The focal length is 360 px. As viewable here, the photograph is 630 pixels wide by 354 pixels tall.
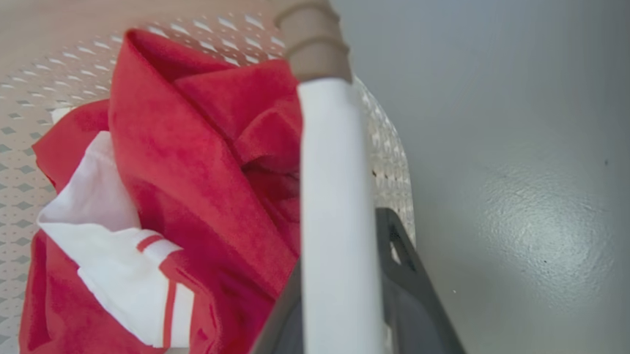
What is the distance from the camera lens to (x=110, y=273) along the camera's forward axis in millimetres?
178

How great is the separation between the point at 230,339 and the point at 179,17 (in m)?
0.153

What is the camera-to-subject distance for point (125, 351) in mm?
220

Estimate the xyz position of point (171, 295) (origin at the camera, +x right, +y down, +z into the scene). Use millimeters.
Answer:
(-63, 53, 161)

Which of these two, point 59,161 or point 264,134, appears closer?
point 264,134

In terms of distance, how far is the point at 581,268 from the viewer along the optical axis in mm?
185

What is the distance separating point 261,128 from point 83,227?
0.109m

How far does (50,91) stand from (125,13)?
3.93 inches

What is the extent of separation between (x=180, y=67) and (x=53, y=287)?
16.6 cm

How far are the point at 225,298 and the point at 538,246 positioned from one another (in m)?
0.174

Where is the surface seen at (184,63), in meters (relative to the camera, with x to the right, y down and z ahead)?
(-0.064, -0.056, 0.182)

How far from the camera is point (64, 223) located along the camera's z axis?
7.67 inches

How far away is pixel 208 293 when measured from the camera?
0.475 ft

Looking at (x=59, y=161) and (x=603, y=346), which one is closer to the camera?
(x=603, y=346)

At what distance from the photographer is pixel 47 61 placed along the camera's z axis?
22.2 centimetres

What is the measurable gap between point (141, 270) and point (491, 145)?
200 mm

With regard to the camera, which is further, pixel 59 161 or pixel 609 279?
pixel 59 161

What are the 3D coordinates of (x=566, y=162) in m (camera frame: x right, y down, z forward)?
(0.143, -0.009, 0.190)

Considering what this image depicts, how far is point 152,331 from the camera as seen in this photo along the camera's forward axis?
169mm

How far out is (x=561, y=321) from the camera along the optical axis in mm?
188

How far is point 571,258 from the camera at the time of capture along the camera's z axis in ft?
0.616
